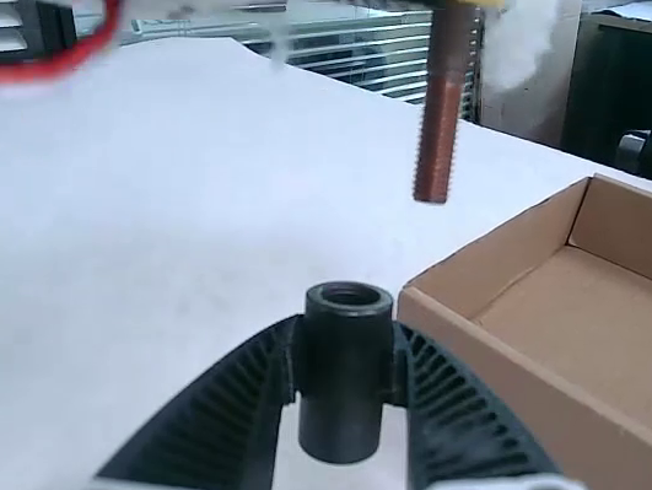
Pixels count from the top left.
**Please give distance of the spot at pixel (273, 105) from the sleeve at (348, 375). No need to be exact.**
~41 centimeters

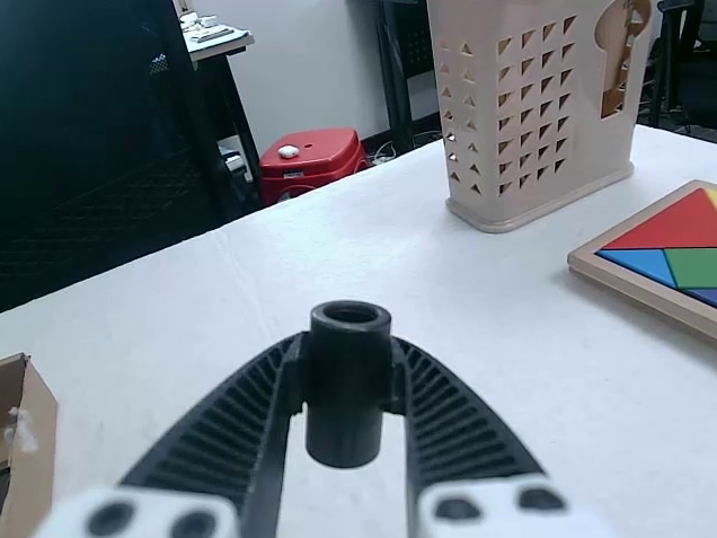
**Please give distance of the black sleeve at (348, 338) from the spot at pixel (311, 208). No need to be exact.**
~31 centimeters

